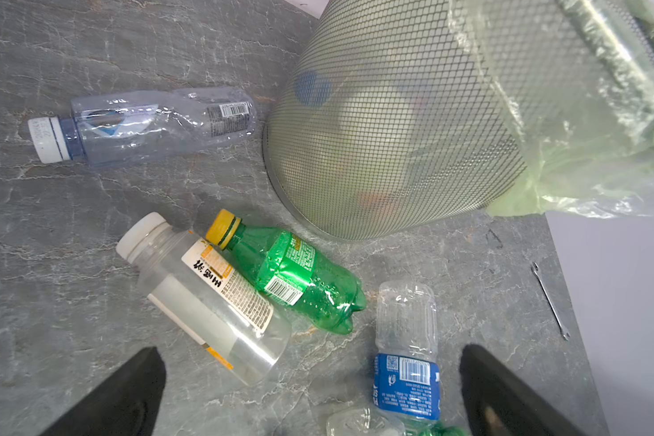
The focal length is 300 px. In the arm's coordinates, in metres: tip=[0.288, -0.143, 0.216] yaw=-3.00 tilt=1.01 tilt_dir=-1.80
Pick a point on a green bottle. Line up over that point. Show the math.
Green bottle: pixel (278, 261)
Going straight down, the gripper lands at: (182, 357)
Error right in the image ≈ 0.057 m
Error up in the image ≈ 0.070 m
Image right, in the arm's axes = (cos(yaw), sin(yaw)) = (cos(-3.00), sin(-3.00)) = (-0.990, -0.141)
Image up, in the arm's axes = (-sin(yaw), cos(yaw)) = (0.141, -0.990)
Move = error right × image right + error up × image up = 0.057 × (-0.990, -0.141) + 0.070 × (0.141, -0.990) = (-0.047, -0.077) m
New position = tip + move = (0.288, -0.143) + (-0.047, -0.077) = (0.241, -0.220) m
Distance to move = √((-0.047)² + (-0.077)²) = 0.090 m
Lined up before the move (within 0.02 m)? 0.090 ≥ 0.02, so no
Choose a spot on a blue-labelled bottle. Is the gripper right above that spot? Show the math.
Blue-labelled bottle: pixel (141, 126)
Going straight down, the gripper lands at: (182, 357)
Error right in the image ≈ -0.068 m
Error up in the image ≈ 0.163 m
Image right, in the arm's axes = (cos(yaw), sin(yaw)) = (cos(-3.00), sin(-3.00)) = (-0.990, -0.141)
Image up, in the arm's axes = (-sin(yaw), cos(yaw)) = (0.141, -0.990)
Move = error right × image right + error up × image up = -0.068 × (-0.990, -0.141) + 0.163 × (0.141, -0.990) = (0.090, -0.152) m
New position = tip + move = (0.288, -0.143) + (0.090, -0.152) = (0.378, -0.295) m
Distance to move = √(0.090² + (-0.152)²) = 0.177 m
Lined up (within 0.02 m)? 0.177 ≥ 0.02, so no
